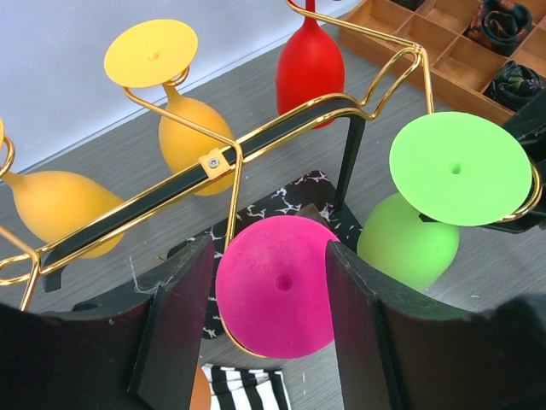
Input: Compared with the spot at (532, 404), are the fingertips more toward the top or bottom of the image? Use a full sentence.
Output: The fingertips are nearer the top of the image than the spot at (532, 404).
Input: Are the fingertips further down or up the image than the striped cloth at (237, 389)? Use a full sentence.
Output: In the image, the fingertips appear further up.
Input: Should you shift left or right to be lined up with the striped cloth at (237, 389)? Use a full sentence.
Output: To line up with the striped cloth, the gripper must shift left.
